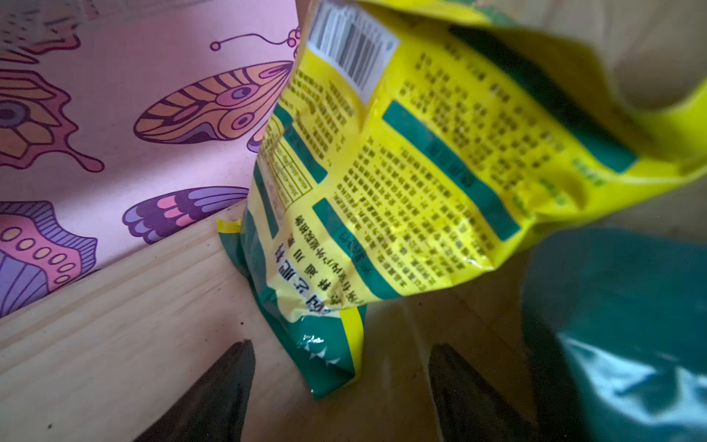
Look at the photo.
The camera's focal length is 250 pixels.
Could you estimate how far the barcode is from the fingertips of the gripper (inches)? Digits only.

3.9

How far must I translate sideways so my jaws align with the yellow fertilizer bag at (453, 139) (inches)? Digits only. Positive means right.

0.9

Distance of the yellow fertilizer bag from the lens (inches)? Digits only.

2.1

